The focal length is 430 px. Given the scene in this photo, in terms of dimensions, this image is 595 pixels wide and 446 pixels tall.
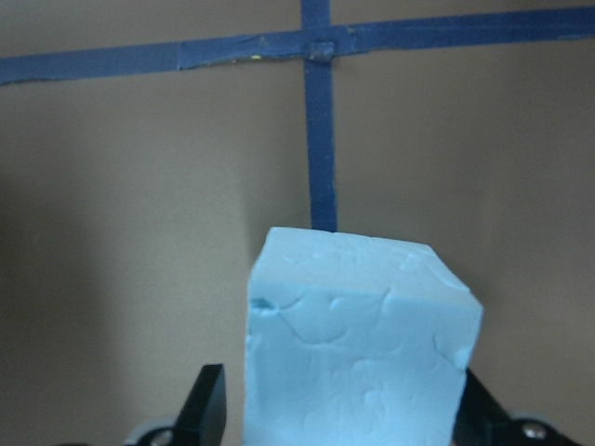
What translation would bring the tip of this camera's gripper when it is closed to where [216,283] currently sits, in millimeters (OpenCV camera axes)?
(-46, -33, 17)

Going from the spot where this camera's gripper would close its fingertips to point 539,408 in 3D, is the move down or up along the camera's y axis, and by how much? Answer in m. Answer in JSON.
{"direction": "down", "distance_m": 0.020}

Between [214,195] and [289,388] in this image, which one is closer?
[289,388]

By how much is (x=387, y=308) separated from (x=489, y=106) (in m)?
0.089

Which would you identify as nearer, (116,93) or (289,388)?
(289,388)

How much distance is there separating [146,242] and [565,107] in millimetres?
165

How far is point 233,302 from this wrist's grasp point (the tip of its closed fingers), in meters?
0.050

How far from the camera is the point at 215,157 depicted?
16.5 centimetres

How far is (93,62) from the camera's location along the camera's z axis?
0.160 m

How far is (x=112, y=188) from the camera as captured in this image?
0.171 meters

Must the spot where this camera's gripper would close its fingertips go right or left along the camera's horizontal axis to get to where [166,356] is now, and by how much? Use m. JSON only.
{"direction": "left", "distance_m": 0.069}

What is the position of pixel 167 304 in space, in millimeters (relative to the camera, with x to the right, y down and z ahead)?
(-55, 34, 181)

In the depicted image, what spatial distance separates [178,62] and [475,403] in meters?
0.148

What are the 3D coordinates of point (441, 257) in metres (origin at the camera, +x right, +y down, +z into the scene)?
(0.055, 0.014, 0.168)

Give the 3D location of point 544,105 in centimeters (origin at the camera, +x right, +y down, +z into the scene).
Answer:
(8.7, -4.2, 15.3)

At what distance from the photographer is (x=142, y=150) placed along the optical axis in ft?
0.545

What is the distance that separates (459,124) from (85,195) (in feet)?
0.478

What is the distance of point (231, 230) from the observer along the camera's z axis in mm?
171

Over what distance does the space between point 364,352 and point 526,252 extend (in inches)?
3.53

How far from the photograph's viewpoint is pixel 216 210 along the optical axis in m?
0.170

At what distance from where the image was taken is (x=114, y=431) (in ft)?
0.650

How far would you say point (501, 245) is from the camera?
0.165 meters

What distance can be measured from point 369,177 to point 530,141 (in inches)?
2.31

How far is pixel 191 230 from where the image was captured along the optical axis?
6.79 inches

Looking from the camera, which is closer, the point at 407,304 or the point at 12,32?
the point at 407,304
